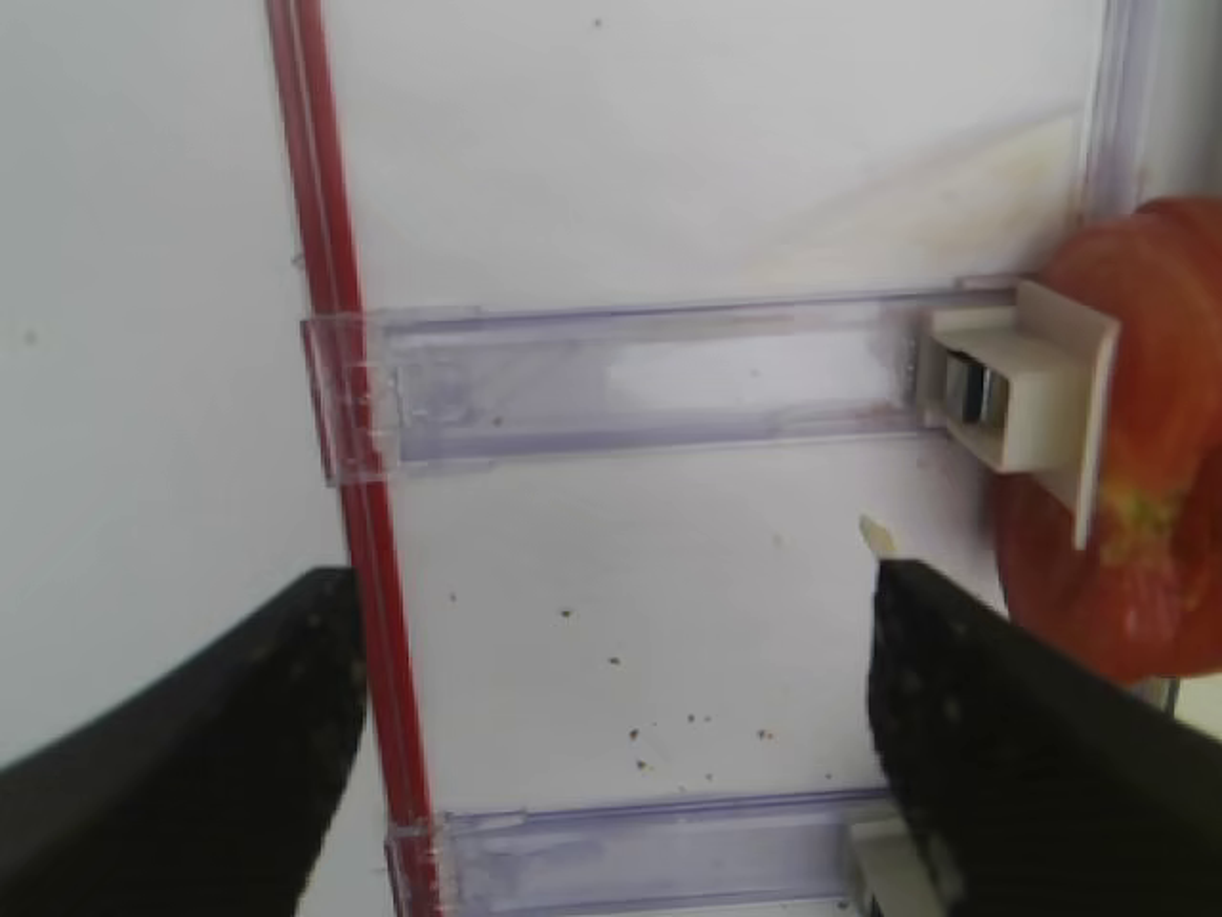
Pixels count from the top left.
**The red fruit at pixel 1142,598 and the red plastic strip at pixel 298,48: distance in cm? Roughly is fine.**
19cm

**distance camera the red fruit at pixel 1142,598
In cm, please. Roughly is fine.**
17cm

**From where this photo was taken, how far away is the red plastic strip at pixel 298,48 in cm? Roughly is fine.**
19cm

